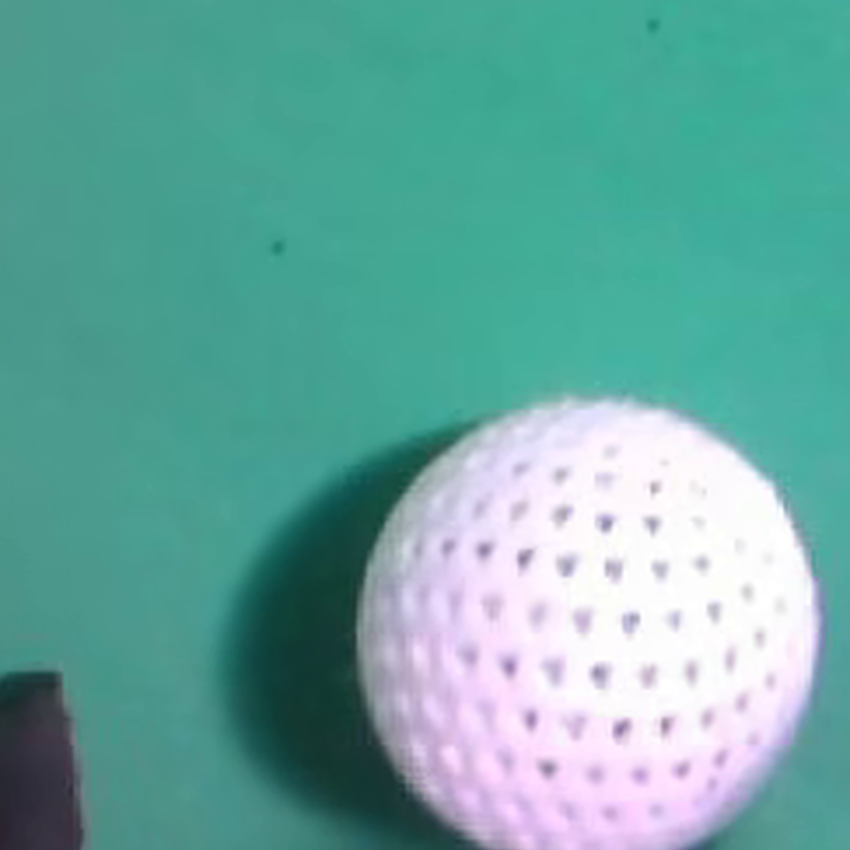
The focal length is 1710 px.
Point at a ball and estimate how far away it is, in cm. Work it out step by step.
Pixel: (589, 631)
Edge pixels: (448, 828), (723, 443)
Apparent size = √((723 − 448)² + (828 − 443)²) = 473 px
Physical size ≈ 3.9 cm
Depth = focal length × physical size / apparent size = 1710 × 3.9 / 473 = 14.1 cm
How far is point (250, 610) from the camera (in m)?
0.179
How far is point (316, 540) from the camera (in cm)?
17.5
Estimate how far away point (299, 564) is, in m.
0.177
